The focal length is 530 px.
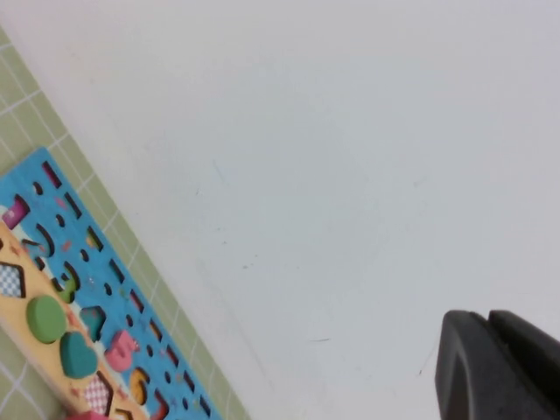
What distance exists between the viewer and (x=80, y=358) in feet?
1.350

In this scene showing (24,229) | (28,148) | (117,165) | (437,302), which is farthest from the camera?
(437,302)

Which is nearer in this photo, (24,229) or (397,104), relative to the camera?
(24,229)

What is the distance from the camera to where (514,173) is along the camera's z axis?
620 mm

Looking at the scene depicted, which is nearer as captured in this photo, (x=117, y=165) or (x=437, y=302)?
(x=117, y=165)

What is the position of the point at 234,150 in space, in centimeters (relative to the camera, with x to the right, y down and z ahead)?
(-5.4, -7.4, 60.1)

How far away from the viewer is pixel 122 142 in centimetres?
58.8

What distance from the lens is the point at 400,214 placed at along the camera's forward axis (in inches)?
25.08

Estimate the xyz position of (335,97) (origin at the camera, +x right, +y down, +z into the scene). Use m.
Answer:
(0.058, -0.128, 0.577)

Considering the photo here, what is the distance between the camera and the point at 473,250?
0.661m

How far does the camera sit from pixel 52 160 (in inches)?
19.99

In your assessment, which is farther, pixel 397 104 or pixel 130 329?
pixel 397 104

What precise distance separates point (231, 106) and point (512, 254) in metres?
0.390

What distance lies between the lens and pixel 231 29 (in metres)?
0.546

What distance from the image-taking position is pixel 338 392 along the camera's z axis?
75.4 cm

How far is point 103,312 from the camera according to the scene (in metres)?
0.486

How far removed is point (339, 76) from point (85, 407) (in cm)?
39.5

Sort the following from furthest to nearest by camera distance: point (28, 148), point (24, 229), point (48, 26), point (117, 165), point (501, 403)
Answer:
1. point (117, 165)
2. point (48, 26)
3. point (28, 148)
4. point (24, 229)
5. point (501, 403)

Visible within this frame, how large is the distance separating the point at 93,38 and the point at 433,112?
14.39 inches

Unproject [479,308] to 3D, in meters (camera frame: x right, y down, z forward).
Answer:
(0.259, 0.122, 0.702)

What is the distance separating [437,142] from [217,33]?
268 millimetres

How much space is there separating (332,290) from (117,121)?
1.078ft

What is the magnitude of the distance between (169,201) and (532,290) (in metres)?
0.474
